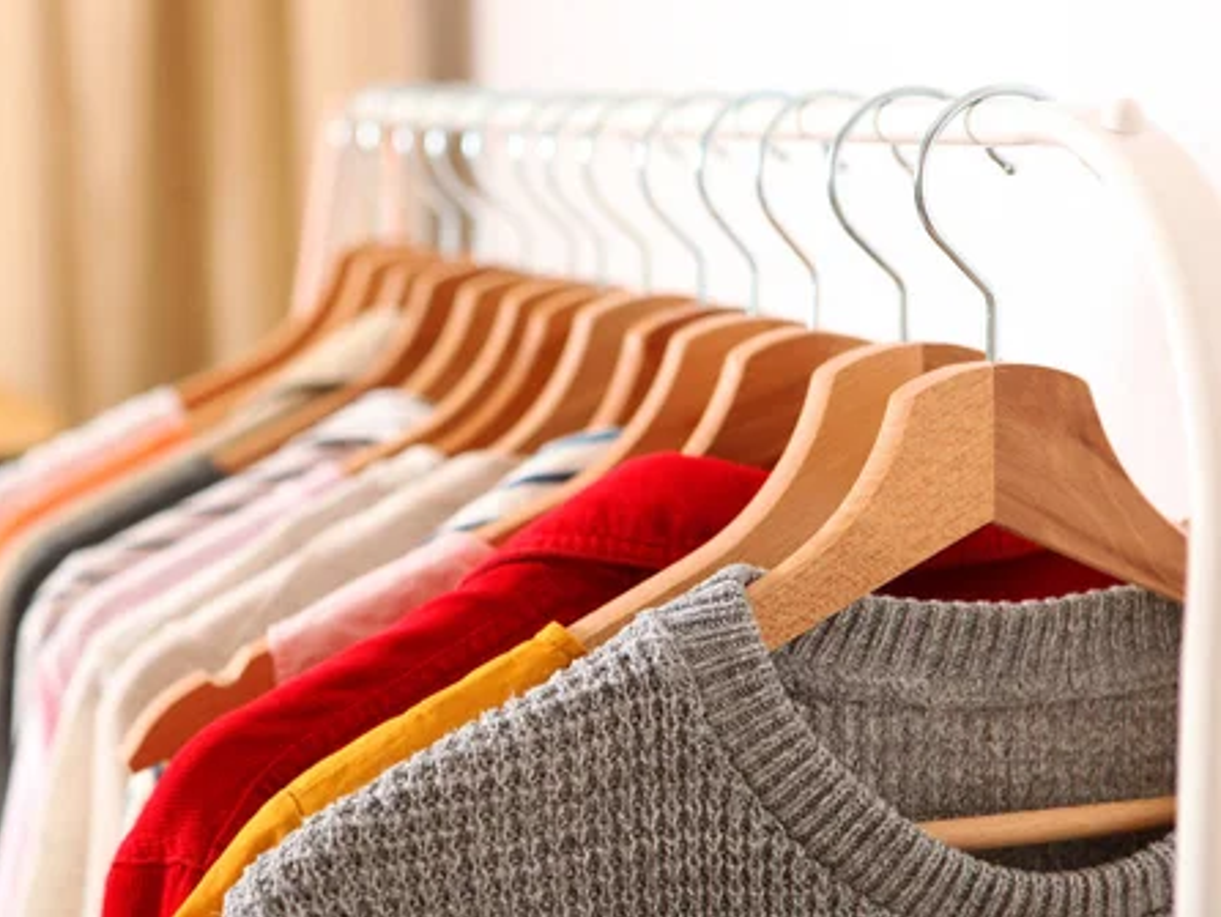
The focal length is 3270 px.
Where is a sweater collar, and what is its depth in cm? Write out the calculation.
Position in the image: (954, 672)
Edges: (625, 633), (1173, 841)
Size in the image = √((1173 − 625)² + (841 − 633)²) = 586 px
Actual size ≈ 20.6 cm
Depth = focal length × actual size ÷ size in the image = 3270 × 20.6 ÷ 586 = 115.0 cm
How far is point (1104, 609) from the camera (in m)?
1.178
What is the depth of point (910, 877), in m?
1.136
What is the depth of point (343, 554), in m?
1.448
